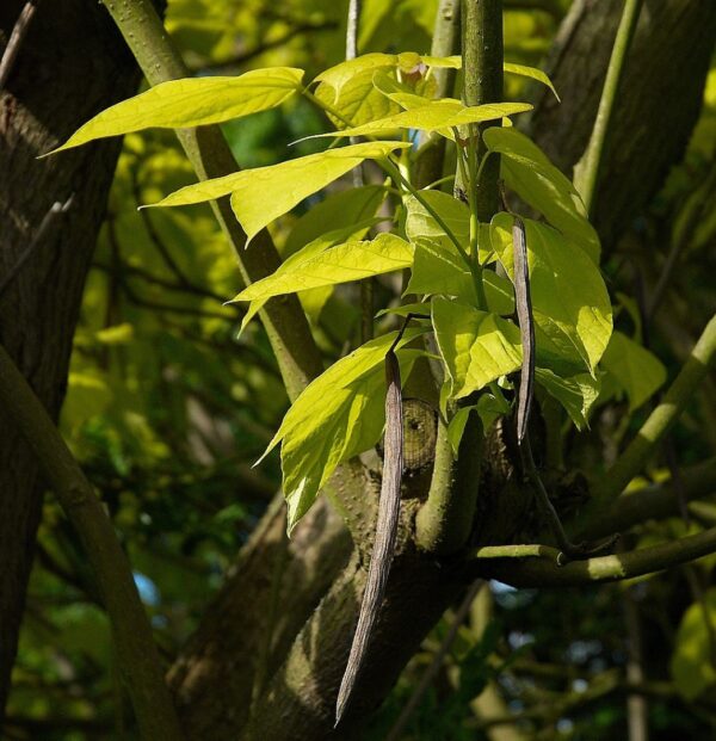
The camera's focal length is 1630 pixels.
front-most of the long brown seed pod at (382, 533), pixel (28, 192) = The long brown seed pod at (382, 533).
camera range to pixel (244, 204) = 4 feet.
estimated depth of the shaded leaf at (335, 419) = 4 feet.
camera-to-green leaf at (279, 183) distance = 4 feet.
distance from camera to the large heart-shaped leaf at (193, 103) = 4 feet.
